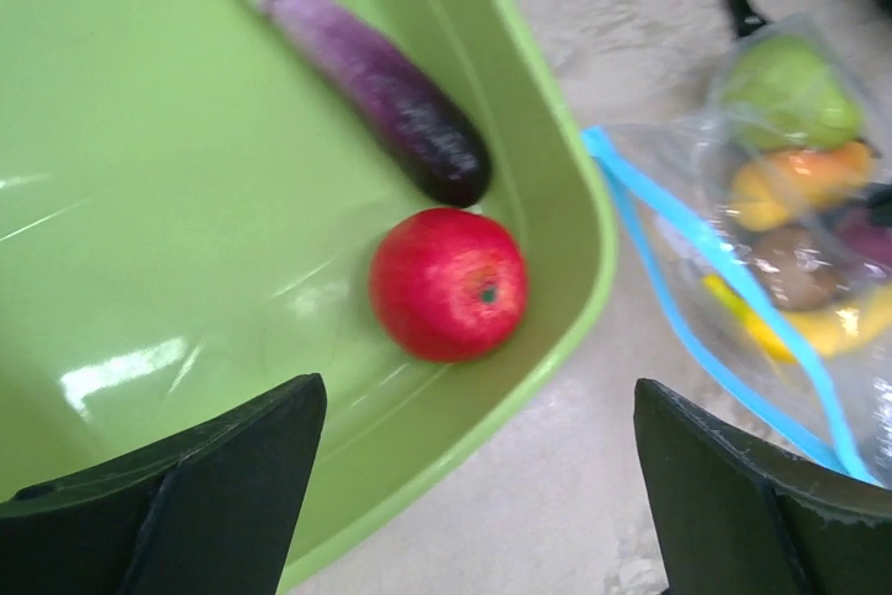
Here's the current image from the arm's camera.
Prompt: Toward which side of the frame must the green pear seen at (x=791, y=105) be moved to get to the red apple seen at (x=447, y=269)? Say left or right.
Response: left

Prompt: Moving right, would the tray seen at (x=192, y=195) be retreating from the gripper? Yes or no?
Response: no

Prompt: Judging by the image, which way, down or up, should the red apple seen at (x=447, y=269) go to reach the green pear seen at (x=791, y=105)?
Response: up

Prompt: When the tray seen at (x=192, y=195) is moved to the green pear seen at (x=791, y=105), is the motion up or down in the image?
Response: up

